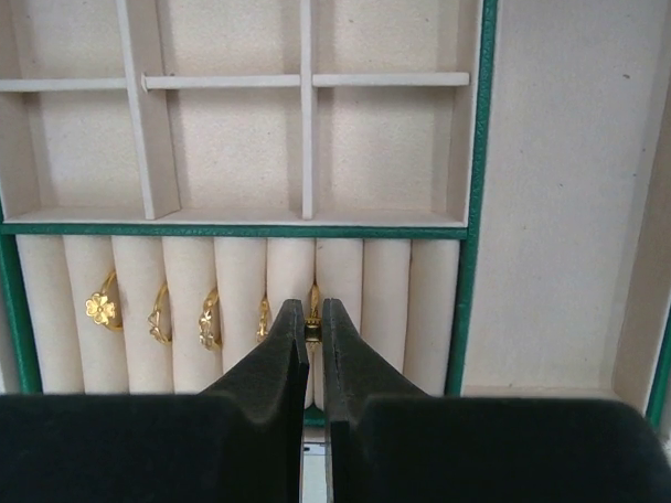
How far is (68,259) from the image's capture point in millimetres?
151

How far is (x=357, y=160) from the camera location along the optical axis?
0.155 metres

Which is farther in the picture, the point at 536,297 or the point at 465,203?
the point at 536,297

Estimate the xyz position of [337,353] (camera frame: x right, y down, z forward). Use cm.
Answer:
(0.0, 2.1, 9.7)

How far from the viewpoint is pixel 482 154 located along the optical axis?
0.448 feet

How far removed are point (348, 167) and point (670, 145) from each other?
9.8cm

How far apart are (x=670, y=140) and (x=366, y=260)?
0.325ft

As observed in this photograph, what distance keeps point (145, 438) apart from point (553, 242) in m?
0.157

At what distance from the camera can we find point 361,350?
0.325 feet

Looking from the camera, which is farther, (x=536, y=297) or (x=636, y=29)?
(x=536, y=297)

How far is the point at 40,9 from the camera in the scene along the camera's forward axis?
144mm

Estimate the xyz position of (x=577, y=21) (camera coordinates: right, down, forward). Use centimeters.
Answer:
(7.1, -6.8, 14.4)

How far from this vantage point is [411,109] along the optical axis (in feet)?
0.493

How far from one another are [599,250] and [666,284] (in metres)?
0.021

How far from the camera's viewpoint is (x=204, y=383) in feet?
0.530

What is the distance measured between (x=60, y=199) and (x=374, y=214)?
0.349ft

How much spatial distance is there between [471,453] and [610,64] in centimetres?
15.4

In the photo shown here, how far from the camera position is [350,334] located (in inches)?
4.28

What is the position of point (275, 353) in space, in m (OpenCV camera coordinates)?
(-0.012, 0.021, 0.096)

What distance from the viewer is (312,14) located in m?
0.136
